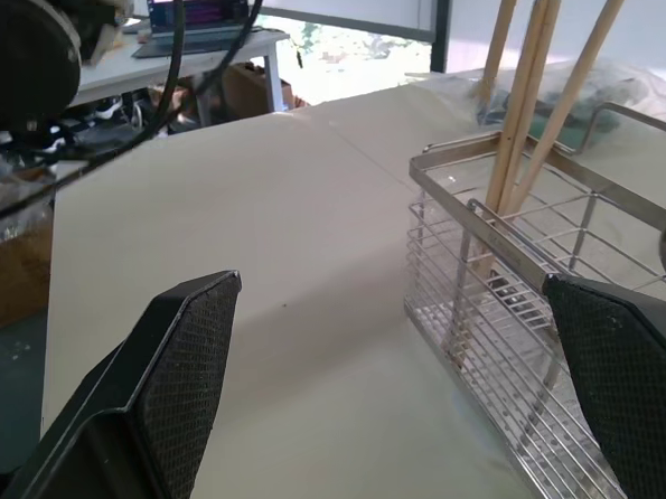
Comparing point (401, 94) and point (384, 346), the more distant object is point (401, 94).
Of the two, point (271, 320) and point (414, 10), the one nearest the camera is point (271, 320).
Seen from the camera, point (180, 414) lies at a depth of 6.8 centimetres.
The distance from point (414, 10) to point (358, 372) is 101.1 centimetres.
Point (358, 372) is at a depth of 31.6 centimetres.
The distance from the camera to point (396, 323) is 35.1 centimetres.
